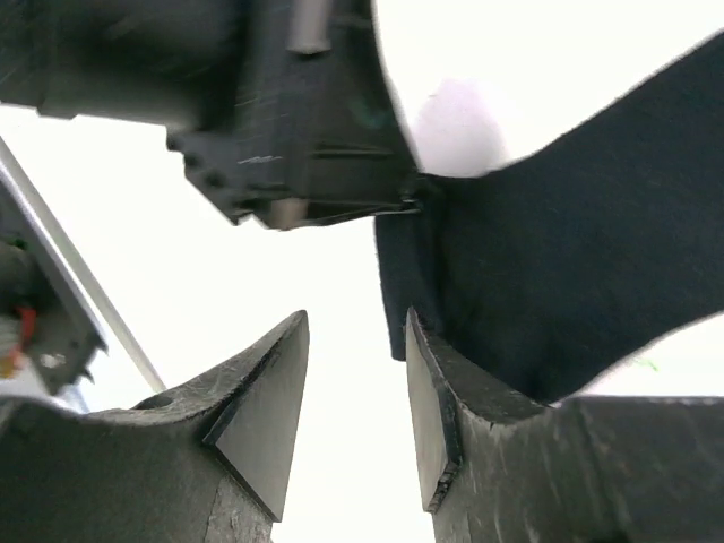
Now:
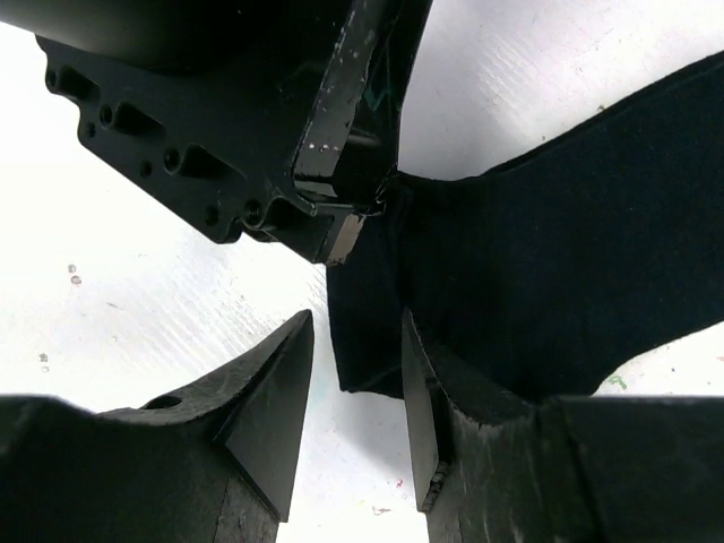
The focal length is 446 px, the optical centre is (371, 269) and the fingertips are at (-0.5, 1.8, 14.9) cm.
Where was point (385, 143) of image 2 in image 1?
[396, 152]
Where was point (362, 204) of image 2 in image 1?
[387, 203]
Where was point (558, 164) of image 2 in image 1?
[570, 151]
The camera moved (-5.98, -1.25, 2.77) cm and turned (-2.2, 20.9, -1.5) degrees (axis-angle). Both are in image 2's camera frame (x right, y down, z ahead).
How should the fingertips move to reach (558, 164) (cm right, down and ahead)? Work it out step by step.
In image 1: (570, 151)
Lens distortion: small
Without the rotation = (570, 151) rotated by (2.2, -20.9, 1.5) degrees = (399, 146)
Parallax in x = 399 - 558 = -159 px
Pixels from centre = 399 - 371 = 28 px
Depth = (focal length * move right - pixels from centre * move ahead) / parallax = (446 * (-5.98) - 28 * 2.77) / (-159) = (-2667.08 - 77.56) / (-159) = -2744.64 / (-159) = 17.3 cm
Right of the camera = (x - centre x) * depth / focal length = (558 - 371) * 17.3 / 446 = 7.3 cm
Down from the camera = (y - centre y) * depth / focal length = (164 - 269) * 17.3 / 446 = -4.1 cm
From the fingertips = (right, down, depth) - fingertips = (7.3, -4.1, 17.3) - (-0.5, 1.8, 14.9) = (7.8, -5.9, 2.4) cm
Between the fingers? no
